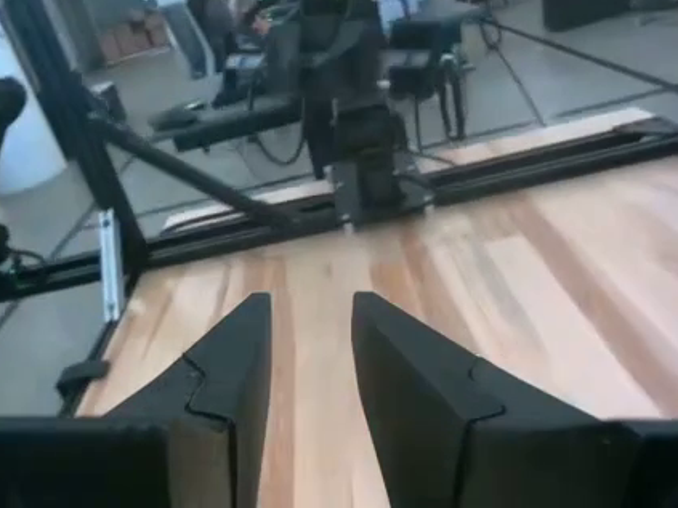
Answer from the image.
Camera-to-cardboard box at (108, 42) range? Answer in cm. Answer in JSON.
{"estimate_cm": 466.5}

